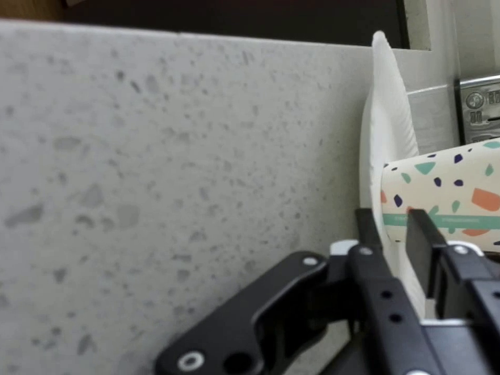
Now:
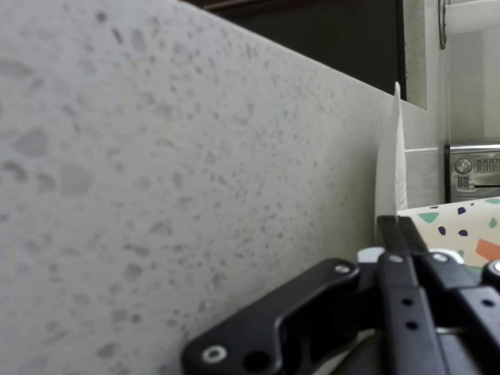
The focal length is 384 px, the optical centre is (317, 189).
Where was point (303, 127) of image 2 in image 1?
[305, 111]
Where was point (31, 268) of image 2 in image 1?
[110, 290]
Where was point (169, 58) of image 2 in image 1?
[179, 90]
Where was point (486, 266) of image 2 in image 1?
moved
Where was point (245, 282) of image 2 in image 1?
[272, 262]
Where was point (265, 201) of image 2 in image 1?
[280, 189]
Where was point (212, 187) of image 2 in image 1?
[233, 191]
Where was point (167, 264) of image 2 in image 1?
[207, 263]
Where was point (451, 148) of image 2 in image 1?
[461, 83]
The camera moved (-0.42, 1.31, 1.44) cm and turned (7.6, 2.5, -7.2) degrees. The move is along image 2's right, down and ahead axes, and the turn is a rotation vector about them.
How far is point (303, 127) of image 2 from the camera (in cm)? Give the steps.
Same point in image 1: (305, 111)
Lens distortion: small
With the camera's turn undone = (305, 111) rotated by (-7.6, -2.5, 7.2) degrees = (295, 161)
Parallax in y = 161 − 127 = 34 px
Pixels from centre = 161 − 189 = -28 px
Depth = (focal length × move down − pixels from centre × move ahead) / parallax = (384 × 1.31 − (-28) × 1.44) / 34 = (503.04 − (-40.32)) / 34 = 543.36 / 34 = 16.0 cm
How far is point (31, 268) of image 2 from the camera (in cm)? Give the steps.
Same point in image 1: (110, 290)
Lens distortion: small
With the camera's turn undone = (110, 290) rotated by (-7.6, -2.5, 7.2) degrees = (63, 320)
Parallax in y = 320 − 268 = 52 px
Pixels from centre = 320 − 189 = 131 px
Depth = (focal length × move down − pixels from centre × move ahead) / parallax = (384 × 1.31 − 131 × 1.44) / 52 = (503.04 − 188.64) / 52 = 314.4 / 52 = 6.0 cm
